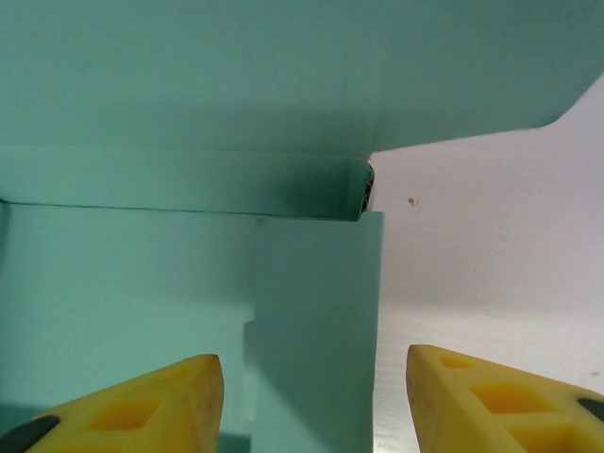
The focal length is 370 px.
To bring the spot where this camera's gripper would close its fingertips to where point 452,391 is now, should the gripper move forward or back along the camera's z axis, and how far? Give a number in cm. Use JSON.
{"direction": "back", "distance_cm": 2.7}

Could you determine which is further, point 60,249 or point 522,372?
point 60,249

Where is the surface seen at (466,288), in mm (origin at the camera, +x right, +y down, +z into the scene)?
(58, 22, 131)

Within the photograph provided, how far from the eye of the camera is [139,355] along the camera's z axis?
0.139 metres

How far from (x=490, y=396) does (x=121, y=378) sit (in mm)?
129

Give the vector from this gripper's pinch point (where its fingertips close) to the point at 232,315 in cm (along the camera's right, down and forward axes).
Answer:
(-2.7, -0.2, 4.3)

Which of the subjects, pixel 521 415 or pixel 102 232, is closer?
pixel 521 415

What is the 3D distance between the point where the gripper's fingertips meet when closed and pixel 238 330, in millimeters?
49

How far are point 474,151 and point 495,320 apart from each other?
0.060m

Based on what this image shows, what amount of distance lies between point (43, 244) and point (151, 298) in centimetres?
4.9

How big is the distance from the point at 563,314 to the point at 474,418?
9.3cm

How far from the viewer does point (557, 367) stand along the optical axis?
0.128m

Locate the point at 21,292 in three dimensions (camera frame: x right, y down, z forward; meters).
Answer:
(-0.111, 0.026, 0.144)

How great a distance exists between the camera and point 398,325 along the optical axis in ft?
0.435

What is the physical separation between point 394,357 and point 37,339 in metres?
0.138

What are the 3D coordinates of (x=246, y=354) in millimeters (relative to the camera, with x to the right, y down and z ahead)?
(-21, 47, 135)

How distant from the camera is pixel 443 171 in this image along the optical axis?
5.17 inches

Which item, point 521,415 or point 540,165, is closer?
point 521,415

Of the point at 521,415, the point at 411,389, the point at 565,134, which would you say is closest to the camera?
the point at 521,415

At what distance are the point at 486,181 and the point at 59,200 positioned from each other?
0.514 ft

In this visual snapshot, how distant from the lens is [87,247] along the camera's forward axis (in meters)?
0.142

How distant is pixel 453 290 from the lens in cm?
13.1

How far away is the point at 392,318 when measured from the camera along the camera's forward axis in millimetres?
133

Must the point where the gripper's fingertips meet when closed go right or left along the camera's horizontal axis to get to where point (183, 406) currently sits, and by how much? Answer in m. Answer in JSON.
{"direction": "left", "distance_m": 0.024}

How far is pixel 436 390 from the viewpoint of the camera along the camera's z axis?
73mm

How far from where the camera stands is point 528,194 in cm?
12.9

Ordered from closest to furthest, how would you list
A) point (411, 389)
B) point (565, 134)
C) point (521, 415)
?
1. point (521, 415)
2. point (411, 389)
3. point (565, 134)
